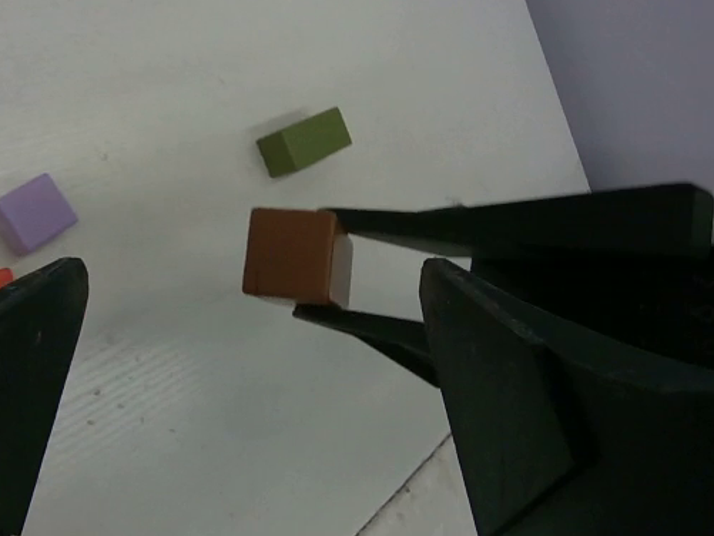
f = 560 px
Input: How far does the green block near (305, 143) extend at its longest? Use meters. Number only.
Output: 0.068
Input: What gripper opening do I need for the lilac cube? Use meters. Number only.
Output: 0.036
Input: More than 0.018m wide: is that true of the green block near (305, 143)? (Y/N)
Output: Y
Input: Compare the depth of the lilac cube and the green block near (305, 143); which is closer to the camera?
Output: lilac cube
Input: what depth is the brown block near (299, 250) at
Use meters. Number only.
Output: 0.211
